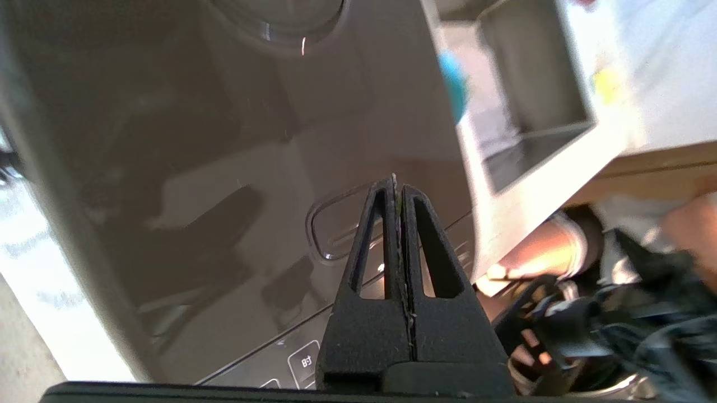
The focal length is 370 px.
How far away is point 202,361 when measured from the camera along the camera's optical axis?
0.612 ft

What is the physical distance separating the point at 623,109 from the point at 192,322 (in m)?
1.163

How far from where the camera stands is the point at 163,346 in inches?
7.02

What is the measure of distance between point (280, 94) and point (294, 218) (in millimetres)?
74

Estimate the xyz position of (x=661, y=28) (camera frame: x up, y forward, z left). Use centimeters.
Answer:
(41.3, 84.7, -70.6)

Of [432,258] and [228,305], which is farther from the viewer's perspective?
[228,305]

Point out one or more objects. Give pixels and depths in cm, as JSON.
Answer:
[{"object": "oblong latch button", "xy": [336, 235], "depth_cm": 22.2}]

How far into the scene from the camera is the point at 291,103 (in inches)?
8.55

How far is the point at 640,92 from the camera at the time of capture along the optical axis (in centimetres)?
92.7

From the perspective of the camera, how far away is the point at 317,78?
22.4 centimetres

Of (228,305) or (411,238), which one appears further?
(228,305)

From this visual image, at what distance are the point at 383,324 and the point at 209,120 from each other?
15.8 cm

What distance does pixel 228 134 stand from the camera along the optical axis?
19.7cm

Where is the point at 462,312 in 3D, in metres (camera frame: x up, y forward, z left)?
(-0.024, 0.082, -0.024)

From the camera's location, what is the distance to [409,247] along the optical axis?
10.0 cm

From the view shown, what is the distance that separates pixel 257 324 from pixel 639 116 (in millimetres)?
1137

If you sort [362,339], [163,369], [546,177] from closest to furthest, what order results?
[362,339]
[163,369]
[546,177]

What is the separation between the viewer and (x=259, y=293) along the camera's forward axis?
203mm
